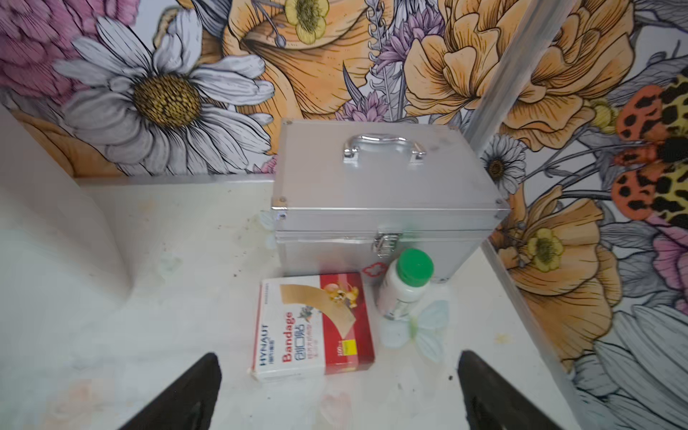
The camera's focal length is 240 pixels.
1. What lateral offset do the fingertips have to make up to be aligned with the green-capped white bottle? Round it. Reply in plain English.
Maybe 8 centimetres to the right.
2. How far in front of the tool tip does the green-capped white bottle sit along the tool axis, ignoring sideways offset? Round it. Reply in plain English.
Around 15 centimetres to go.
3. How far should you strafe to line up with the bandage box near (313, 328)? Round it. Reply in plain English.
Roughly 3 centimetres to the left for the bandage box.
4. What's the approach distance from the fingertips to the bandage box? Round it. Reply in plain English.
Still 14 centimetres.
